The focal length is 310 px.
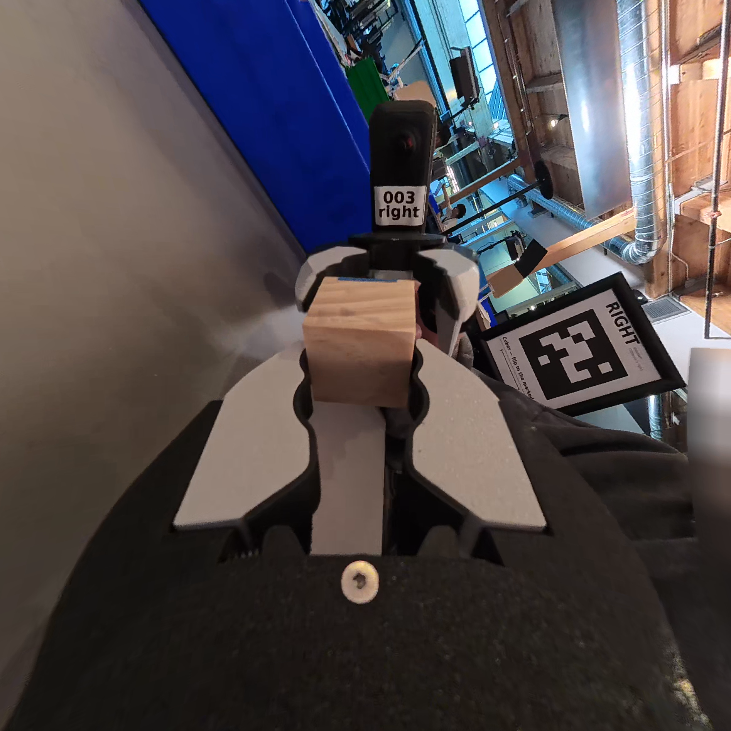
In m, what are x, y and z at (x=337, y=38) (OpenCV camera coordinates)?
(-0.148, -1.693, 1.616)

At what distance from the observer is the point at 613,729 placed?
0.04 metres

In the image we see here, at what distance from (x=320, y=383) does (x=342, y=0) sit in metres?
5.70

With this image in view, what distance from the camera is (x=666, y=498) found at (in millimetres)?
335

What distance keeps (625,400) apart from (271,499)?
77.1cm

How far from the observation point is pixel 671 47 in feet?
9.05

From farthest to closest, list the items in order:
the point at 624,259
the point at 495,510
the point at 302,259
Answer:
1. the point at 624,259
2. the point at 302,259
3. the point at 495,510

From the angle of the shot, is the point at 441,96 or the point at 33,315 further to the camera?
the point at 441,96

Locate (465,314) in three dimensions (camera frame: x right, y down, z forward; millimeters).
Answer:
(44, -22, 136)

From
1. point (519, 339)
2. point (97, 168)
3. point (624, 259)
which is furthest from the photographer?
point (624, 259)

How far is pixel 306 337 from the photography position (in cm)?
10.9

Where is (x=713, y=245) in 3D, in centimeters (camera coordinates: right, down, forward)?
(325.2, -112.2, 292.5)

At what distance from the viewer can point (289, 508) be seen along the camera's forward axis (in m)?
0.07

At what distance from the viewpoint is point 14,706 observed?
0.273 feet

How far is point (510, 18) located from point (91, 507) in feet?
23.09

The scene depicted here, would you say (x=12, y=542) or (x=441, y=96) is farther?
(x=441, y=96)

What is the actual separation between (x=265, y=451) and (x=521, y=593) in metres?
0.06

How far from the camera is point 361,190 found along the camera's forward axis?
0.30 metres

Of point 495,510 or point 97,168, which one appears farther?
point 97,168

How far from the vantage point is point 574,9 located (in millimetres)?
2759

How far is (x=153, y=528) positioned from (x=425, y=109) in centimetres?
25.0

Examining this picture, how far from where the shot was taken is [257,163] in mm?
303

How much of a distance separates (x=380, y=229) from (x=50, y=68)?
0.670ft
